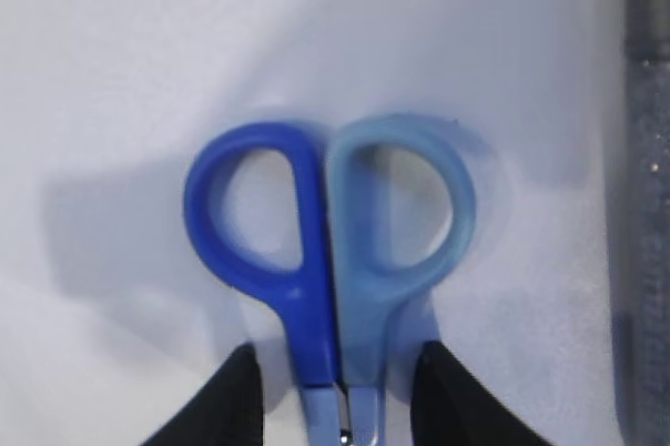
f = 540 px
Assuming x increases rightward, does the silver glitter glue pen @ 660,24 have a smaller x-coordinate than the image's centre pixel? No
If the wrist camera were aimed at the silver glitter glue pen @ 660,24, which way should it pan to aim at the blue scissors @ 334,304, right or left? Left
Rejecting the object shown higher in the frame, which of the silver glitter glue pen @ 660,24 or the blue scissors @ 334,304 would be chosen? The blue scissors
